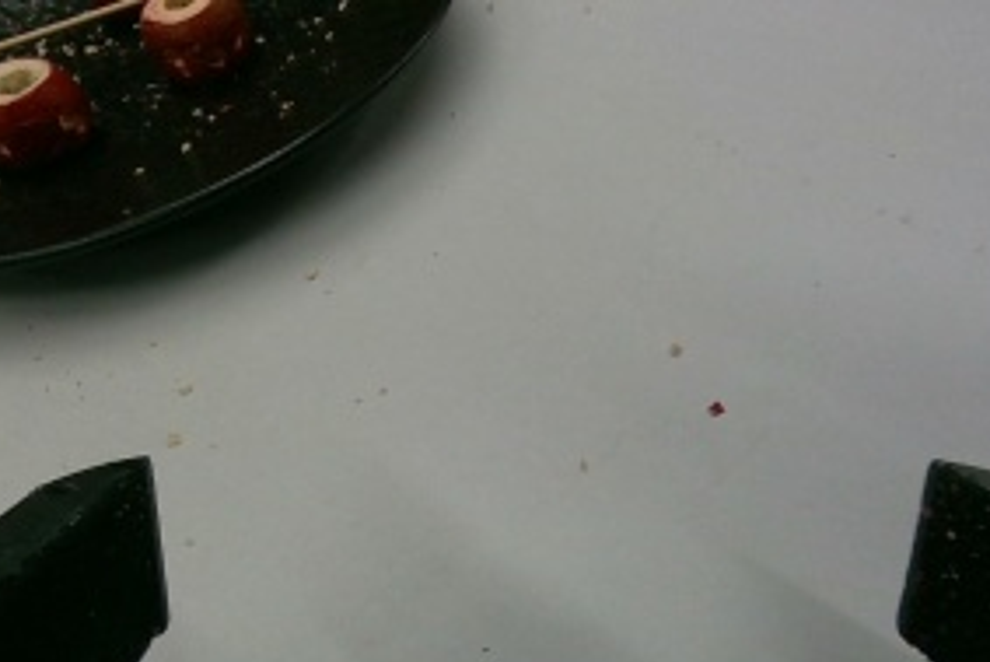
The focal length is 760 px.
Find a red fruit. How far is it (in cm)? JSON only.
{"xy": [26, 106], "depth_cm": 19.7}
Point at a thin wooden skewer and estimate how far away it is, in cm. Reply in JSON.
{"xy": [33, 36], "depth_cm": 25.2}
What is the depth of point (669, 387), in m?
0.143
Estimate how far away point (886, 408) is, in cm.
13.2
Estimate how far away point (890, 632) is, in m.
0.111
